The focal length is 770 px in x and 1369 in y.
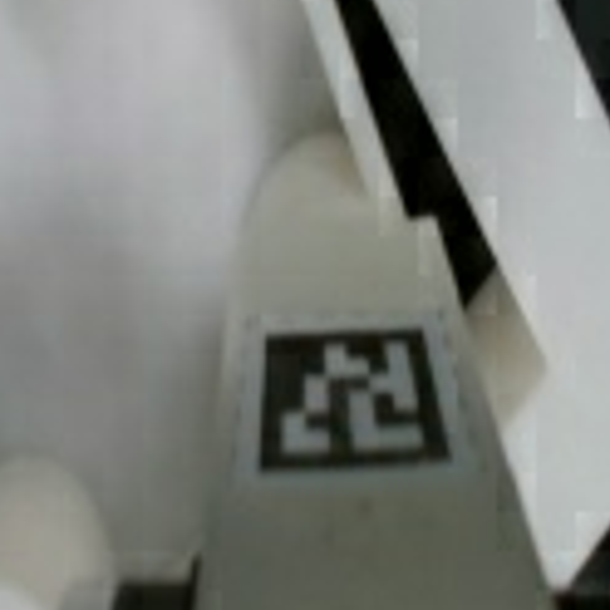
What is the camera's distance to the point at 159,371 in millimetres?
152

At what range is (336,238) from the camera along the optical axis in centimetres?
10.4

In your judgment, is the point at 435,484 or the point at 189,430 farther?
the point at 189,430

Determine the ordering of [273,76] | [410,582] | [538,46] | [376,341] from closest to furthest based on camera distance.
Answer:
1. [410,582]
2. [376,341]
3. [538,46]
4. [273,76]

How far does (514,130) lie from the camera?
0.12 metres

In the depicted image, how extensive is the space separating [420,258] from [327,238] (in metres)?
0.01

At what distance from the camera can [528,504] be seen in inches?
5.07

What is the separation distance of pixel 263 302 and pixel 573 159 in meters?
0.05

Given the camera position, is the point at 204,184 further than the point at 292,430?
Yes

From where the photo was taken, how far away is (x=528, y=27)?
0.11 m

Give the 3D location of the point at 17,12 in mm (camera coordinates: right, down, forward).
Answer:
(-51, -29, 138)

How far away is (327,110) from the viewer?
143mm

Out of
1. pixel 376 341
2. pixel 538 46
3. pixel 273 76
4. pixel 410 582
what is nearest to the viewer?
pixel 410 582

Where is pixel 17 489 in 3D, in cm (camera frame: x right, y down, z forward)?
(-5.4, 2.0, 14.9)

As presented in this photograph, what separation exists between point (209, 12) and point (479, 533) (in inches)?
3.40

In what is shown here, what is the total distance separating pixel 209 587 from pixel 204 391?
0.09 metres

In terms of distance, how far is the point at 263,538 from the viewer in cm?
7.0

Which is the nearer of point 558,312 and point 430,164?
point 558,312

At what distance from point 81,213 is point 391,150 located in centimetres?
5.9

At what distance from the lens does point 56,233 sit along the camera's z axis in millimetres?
145

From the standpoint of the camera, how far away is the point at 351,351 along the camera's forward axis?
0.09 m

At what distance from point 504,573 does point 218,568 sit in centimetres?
2.5

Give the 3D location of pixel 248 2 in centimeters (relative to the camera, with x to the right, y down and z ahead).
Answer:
(-1.0, -3.1, 13.9)
